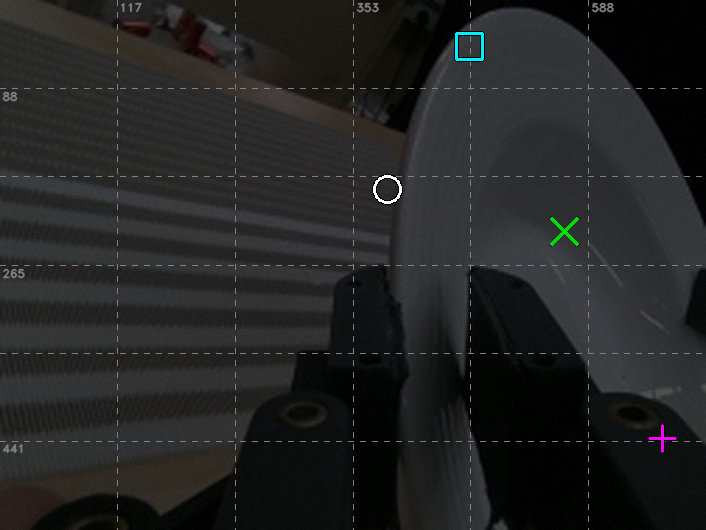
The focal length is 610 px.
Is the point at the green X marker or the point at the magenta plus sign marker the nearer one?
The point at the magenta plus sign marker
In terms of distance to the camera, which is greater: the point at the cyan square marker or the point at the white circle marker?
The point at the white circle marker
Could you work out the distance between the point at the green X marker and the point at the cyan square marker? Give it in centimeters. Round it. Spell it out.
Nine centimetres
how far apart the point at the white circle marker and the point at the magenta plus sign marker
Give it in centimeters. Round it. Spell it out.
Forty-six centimetres
